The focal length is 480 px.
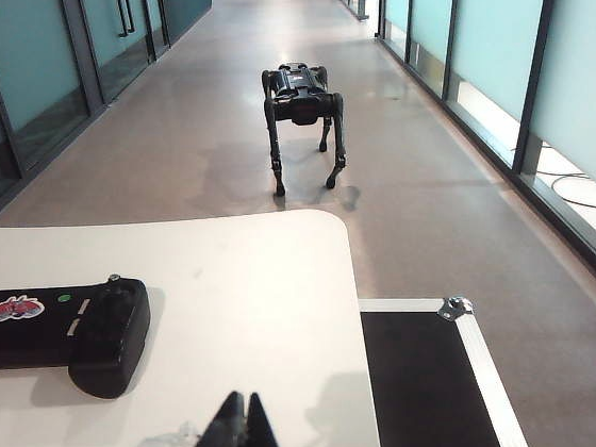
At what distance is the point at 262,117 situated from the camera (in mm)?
3003

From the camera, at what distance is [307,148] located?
2.559m

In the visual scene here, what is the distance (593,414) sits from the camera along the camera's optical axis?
3.712ft

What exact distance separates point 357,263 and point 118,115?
2.188 m

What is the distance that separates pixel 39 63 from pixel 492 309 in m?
2.404

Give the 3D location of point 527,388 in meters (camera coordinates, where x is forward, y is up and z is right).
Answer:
(1.199, -0.400, 0.554)

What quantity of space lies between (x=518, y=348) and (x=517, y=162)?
3.389ft

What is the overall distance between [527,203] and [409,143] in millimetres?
762

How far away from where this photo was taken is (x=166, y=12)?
4725 millimetres

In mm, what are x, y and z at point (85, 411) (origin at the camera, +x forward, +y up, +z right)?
(358, -138, -156)

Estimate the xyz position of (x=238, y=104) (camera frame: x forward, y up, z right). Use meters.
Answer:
(3.230, 0.799, -0.398)

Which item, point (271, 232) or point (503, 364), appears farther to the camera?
point (503, 364)

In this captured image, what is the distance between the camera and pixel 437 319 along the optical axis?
0.706 m

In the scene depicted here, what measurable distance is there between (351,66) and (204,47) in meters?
1.669

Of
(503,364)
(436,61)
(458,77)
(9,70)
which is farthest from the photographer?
(436,61)

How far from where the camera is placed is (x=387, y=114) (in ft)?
9.697

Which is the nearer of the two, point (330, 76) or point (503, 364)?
point (503, 364)

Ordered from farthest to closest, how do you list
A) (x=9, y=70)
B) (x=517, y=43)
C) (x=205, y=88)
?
(x=205, y=88)
(x=9, y=70)
(x=517, y=43)

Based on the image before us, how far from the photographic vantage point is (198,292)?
47.1 centimetres

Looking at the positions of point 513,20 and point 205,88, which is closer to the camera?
point 513,20

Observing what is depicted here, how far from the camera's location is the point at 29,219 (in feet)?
6.595

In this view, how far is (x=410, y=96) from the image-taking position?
10.669ft

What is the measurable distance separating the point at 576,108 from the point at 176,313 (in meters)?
1.669
